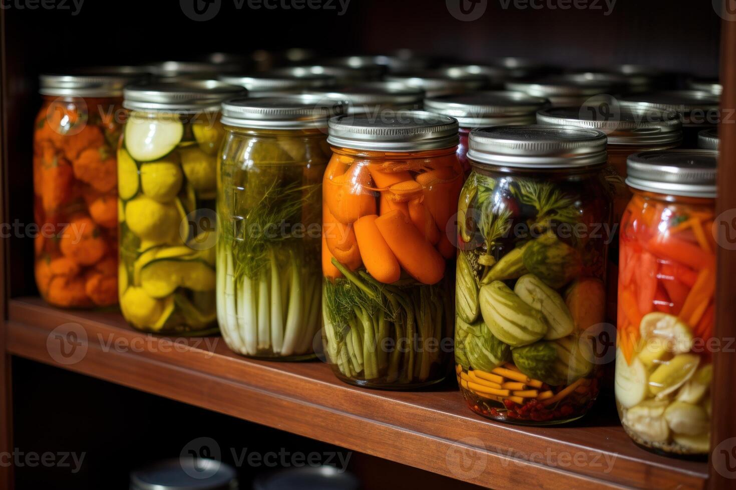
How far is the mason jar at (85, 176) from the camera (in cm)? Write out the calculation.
Endpoints: (81, 75), (70, 307)
Physical span ≈ 16.6 cm
Apparent span = √((81 − 70)² + (307 − 75)²) = 232 px
Focal length ≈ 1770 px
Depth = focal length × physical span ÷ apparent span = 1770 × 16.6 ÷ 232 = 126.6 cm
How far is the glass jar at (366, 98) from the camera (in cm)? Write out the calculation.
Endpoints: (310, 94), (423, 89)
Physical span ≈ 7.8 cm
Apparent span = √((423 − 310)² + (94 − 89)²) = 113 px
Depth = focal length × physical span ÷ apparent span = 1770 × 7.8 ÷ 113 = 122.2 cm
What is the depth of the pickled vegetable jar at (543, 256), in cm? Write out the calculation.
Endpoints: (533, 125), (533, 424)
Physical span ≈ 17.9 cm
Apparent span = 424 − 125 = 299 px
Depth = focal length × physical span ÷ apparent span = 1770 × 17.9 ÷ 299 = 106.0 cm
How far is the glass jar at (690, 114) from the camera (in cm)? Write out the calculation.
Endpoints: (617, 100), (719, 100)
Physical span ≈ 6.8 cm
Apparent span = 719 − 617 = 102 px
Depth = focal length × physical span ÷ apparent span = 1770 × 6.8 ÷ 102 = 118.0 cm
